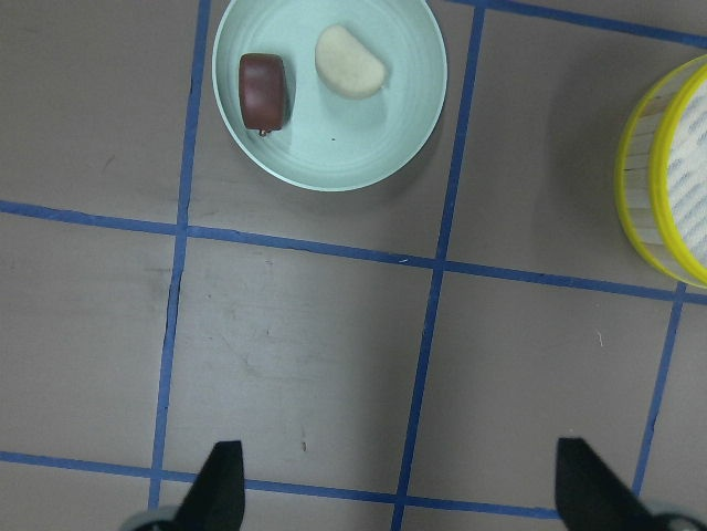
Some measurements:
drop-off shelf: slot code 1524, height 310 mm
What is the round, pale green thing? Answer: It's a shallow plate or dish.
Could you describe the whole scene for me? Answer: The camera looks down on a grey surface divided into squares by blue lines. Near the top is a pale green dish with a dark reddish-brown item and a whitish curved item on it, and a round container with a yellow rim is partly visible on the right. Two dark gripper fingers poke in at the bottom edge.
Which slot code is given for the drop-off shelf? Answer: Slot code 1524
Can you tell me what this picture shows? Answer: A robot's or hand-held gripper's view of a grey surface marked with a blue grid, with a pale green plate holding two small items and a yellow-rimmed basket at the right edge.
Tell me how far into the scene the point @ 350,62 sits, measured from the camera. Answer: 0.437 m
